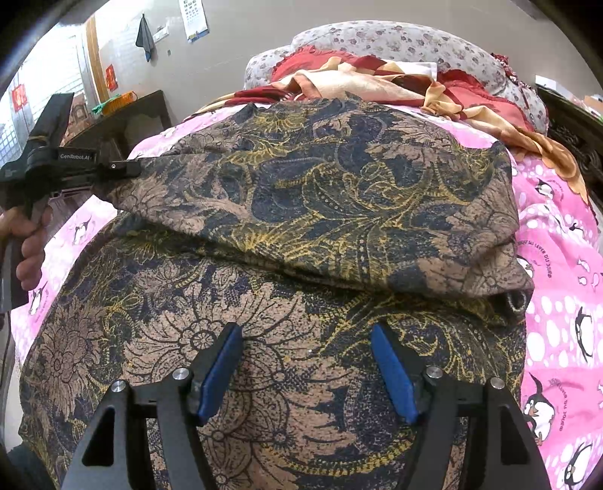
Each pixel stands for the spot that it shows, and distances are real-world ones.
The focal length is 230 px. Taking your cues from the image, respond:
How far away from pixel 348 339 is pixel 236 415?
0.07 m

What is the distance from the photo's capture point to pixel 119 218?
21.9 cm

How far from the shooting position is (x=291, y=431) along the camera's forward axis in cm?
8.7

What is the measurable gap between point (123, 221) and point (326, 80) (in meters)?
0.35

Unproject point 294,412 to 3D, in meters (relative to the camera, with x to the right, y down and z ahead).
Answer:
(-0.004, 0.067, 0.093)

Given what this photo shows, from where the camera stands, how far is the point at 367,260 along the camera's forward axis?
12.4cm

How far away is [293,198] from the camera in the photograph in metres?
0.17

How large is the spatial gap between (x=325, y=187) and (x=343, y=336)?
0.12 meters

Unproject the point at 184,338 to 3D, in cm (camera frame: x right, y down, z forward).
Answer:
(-7.2, 4.4, 12.4)

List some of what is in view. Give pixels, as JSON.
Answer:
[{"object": "grey flower-print pillow", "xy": [396, 38]}]

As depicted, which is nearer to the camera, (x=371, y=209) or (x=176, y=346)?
(x=176, y=346)

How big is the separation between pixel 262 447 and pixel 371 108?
0.32 m

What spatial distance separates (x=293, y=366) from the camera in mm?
108

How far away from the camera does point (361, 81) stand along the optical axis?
0.897ft

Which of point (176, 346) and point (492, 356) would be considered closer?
point (492, 356)

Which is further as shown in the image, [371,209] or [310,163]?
[310,163]

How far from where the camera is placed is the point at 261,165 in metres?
0.20

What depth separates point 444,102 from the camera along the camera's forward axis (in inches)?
9.81
